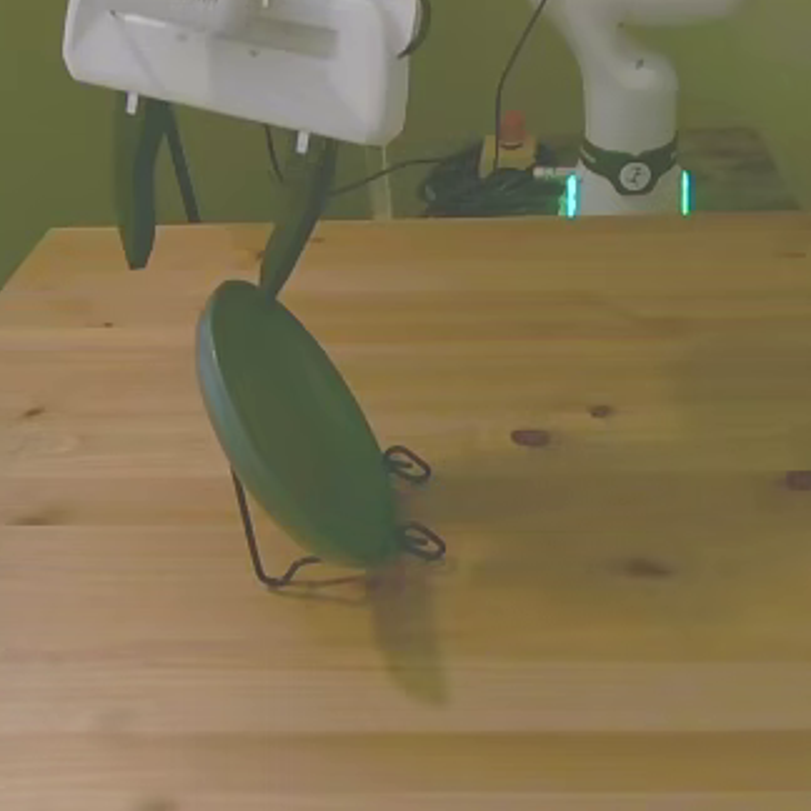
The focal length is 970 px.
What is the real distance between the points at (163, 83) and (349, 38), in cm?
11.3
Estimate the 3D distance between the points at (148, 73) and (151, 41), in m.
0.017
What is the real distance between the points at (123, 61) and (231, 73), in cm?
6.8
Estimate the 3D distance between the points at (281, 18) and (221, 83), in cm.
4.8
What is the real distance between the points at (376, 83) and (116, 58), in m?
0.156
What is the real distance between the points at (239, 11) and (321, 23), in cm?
4.9
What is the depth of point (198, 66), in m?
0.523
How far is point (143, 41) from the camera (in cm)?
53.1
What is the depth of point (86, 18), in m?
0.540
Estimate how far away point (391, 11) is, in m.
0.501
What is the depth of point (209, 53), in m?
0.521
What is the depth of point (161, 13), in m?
0.529
